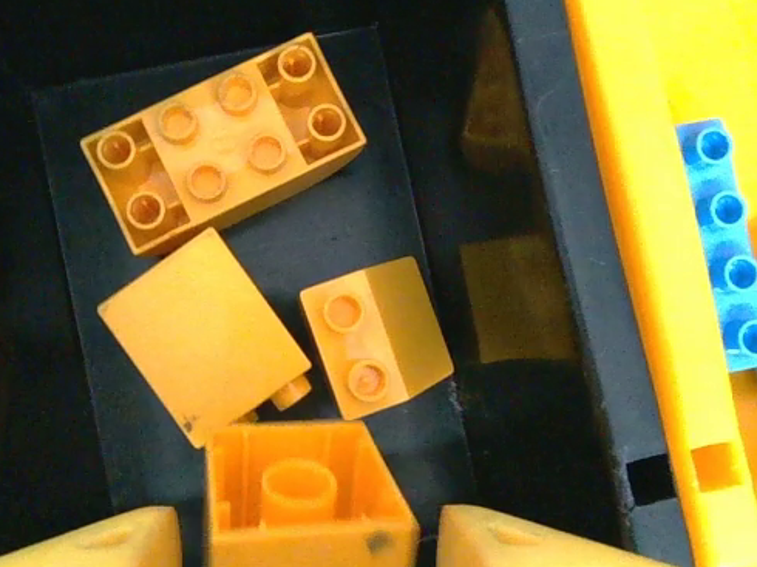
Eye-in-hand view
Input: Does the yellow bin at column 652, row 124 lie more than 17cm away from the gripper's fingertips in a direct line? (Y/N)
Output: N
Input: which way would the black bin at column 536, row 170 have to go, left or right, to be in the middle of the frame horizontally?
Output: Left
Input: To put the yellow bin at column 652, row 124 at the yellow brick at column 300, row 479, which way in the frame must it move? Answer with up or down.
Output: Down
